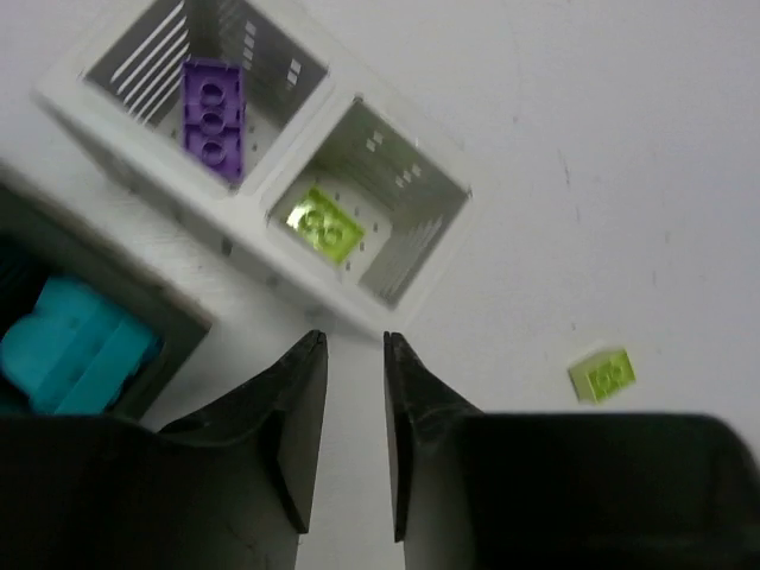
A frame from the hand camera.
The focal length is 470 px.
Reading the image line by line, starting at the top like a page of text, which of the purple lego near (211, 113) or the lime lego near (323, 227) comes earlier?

The purple lego

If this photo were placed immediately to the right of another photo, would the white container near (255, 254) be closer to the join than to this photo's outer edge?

Yes

